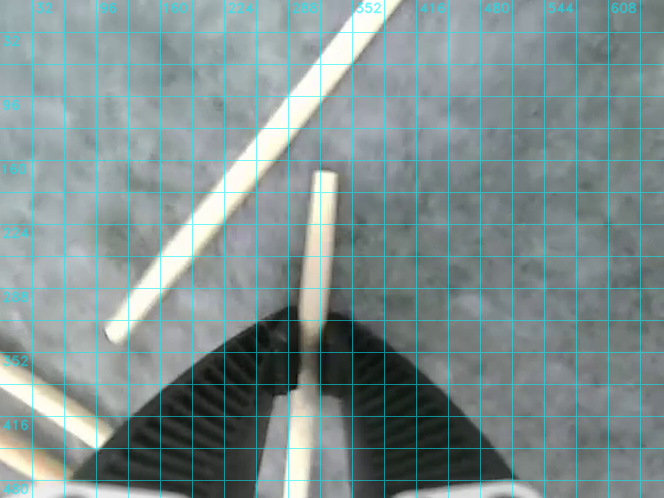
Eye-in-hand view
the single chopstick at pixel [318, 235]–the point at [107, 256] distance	4.6 centimetres
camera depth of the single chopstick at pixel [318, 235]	11.3 centimetres
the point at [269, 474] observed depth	13.0 centimetres
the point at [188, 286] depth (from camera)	11.8 centimetres
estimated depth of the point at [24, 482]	13.0 centimetres
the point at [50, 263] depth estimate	11.6 centimetres
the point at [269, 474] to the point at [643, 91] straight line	11.9 centimetres
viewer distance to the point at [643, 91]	10.7 centimetres
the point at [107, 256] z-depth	11.6 centimetres
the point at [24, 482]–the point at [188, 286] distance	6.5 centimetres
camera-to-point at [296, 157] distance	11.1 centimetres
